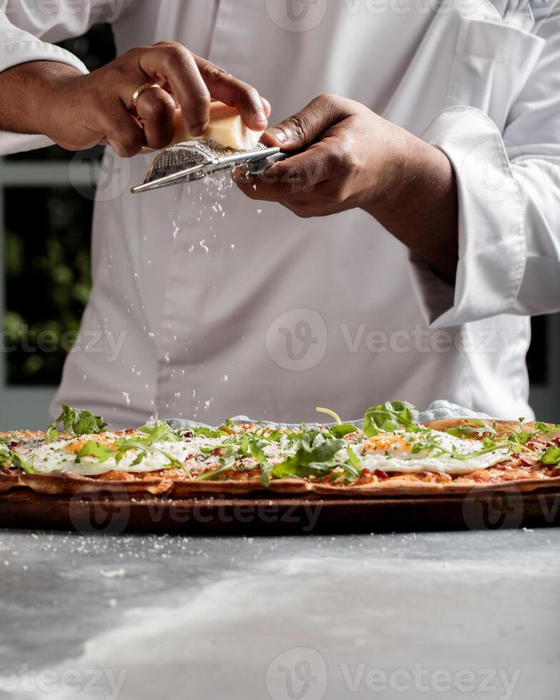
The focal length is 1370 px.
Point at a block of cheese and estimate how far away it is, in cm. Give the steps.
Pixel: (221, 128)
Edges: (175, 123), (262, 133)
Size in the image = sqrt((262 - 175)^2 + (133 - 123)^2) = 88 px
Physical size ≈ 6.8 cm
Distance from the camera = focal length * physical size / size in the image = 1370 * 6.8 / 88 = 105.9 cm
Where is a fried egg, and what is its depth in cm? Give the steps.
Pixel: (426, 453)
Edges: (353, 448), (507, 456)
Size in the image = sqrt((507 - 353)^2 + (456 - 448)^2) = 154 px
Physical size ≈ 12.0 cm
Distance from the camera = focal length * physical size / size in the image = 1370 * 12.0 / 154 = 106.8 cm
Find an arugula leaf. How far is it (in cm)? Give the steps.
Pixel: (309, 458)
Edges: (272, 476), (343, 441)
Size in the image = sqrt((343 - 272)^2 + (476 - 441)^2) = 79 px
Physical size ≈ 5.9 cm
Distance from the camera = focal length * physical size / size in the image = 1370 * 5.9 / 79 = 102.3 cm
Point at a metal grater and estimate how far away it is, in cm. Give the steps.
Pixel: (203, 163)
Edges: (131, 190), (286, 154)
Size in the image = sqrt((286 - 131)^2 + (190 - 154)^2) = 159 px
Physical size ≈ 11.9 cm
Distance from the camera = focal length * physical size / size in the image = 1370 * 11.9 / 159 = 102.5 cm
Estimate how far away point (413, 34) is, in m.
1.403
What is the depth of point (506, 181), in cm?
130.4
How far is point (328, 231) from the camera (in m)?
1.400
